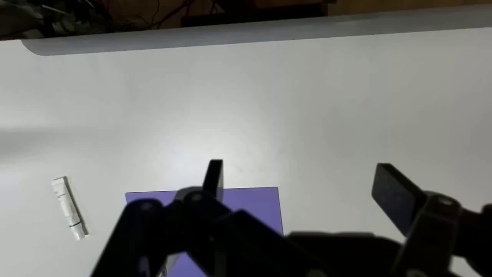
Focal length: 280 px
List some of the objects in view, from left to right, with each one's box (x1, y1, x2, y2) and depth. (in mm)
1. white marker: [52, 177, 85, 240]; 616 mm
2. purple square mat: [125, 187, 283, 277]; 554 mm

